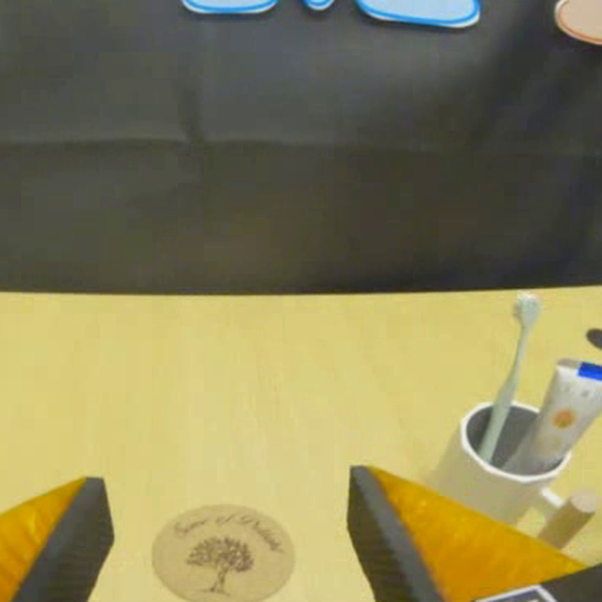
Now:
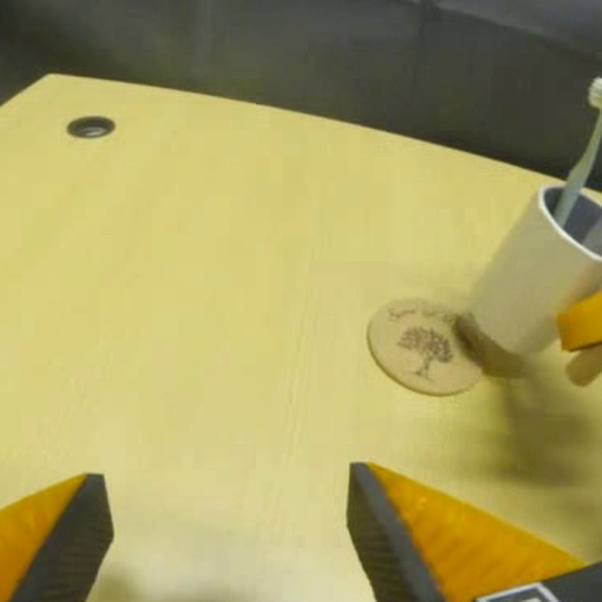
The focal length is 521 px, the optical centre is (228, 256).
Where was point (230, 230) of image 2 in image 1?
[5, 462]
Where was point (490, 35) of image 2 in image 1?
[274, 155]
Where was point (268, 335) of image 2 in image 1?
hidden
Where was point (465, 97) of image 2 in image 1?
[264, 228]
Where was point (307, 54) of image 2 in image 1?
[86, 219]
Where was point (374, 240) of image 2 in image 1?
[166, 442]
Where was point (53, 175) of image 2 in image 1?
out of view
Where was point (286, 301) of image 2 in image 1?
hidden
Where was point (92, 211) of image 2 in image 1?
out of view
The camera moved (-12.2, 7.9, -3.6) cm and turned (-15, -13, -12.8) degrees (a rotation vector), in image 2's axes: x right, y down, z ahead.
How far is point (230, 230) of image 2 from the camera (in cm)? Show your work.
Match in image 1: (5, 462)
Lens distortion: too large to triangulate
Depth ≈ 48.3 cm
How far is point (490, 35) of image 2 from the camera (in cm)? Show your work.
Match in image 1: (274, 155)
Lens distortion: too large to triangulate
Depth ≈ 63.6 cm
